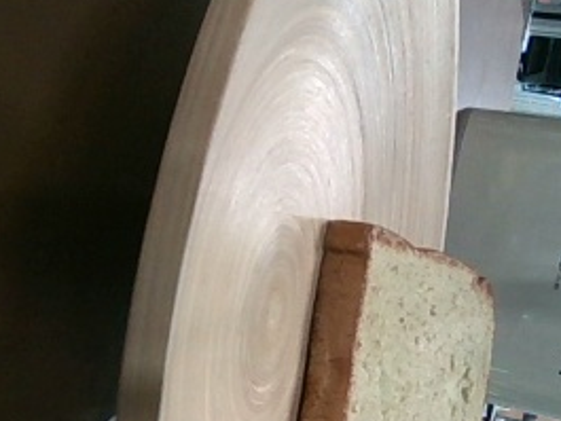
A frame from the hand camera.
- foreground pick, point column 51, row 155 vs point column 373, row 295: point column 51, row 155
- z offset point column 521, row 267 from point column 24, row 102 (cm): 51.7
- bread in frame: Yes
